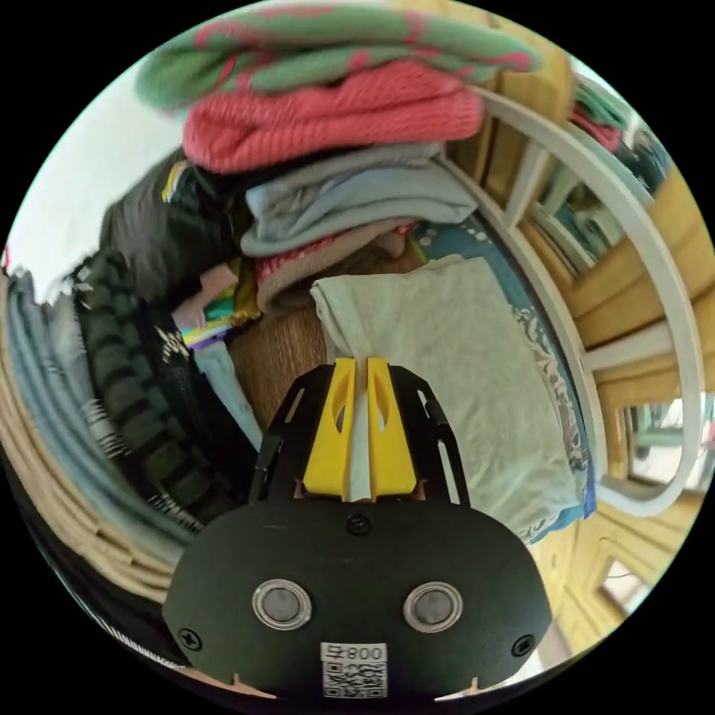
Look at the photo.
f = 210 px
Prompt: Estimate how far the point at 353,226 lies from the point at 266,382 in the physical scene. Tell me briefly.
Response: Straight line: 212 mm.

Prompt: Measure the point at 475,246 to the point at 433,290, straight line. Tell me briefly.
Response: Roughly 105 mm in a straight line.

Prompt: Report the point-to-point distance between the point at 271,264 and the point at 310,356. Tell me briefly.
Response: Just about 112 mm.

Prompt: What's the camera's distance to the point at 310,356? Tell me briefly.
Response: Depth: 240 mm.

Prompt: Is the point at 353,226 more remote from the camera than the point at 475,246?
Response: no

